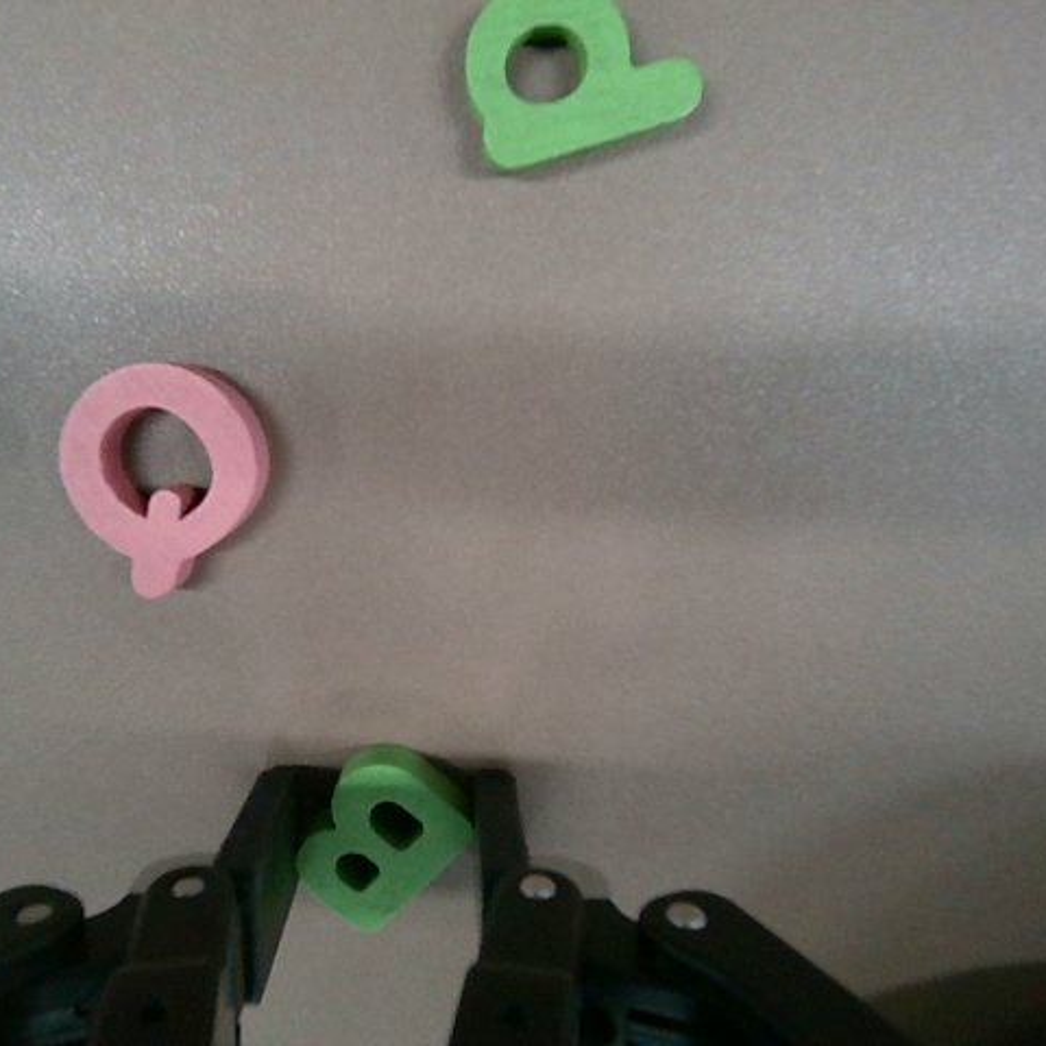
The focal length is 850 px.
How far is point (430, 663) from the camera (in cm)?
15.1
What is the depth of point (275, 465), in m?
0.14
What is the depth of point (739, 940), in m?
0.10
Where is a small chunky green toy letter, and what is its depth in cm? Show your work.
Position in the image: (402, 826)
Endpoints: (334, 794), (430, 879)
Size in pixels = √((430 − 334)² + (879 − 794)²) = 128 px
Physical size ≈ 2.4 cm
Depth = focal length × physical size / size in pixels = 850 × 2.4 / 128 = 15.9 cm
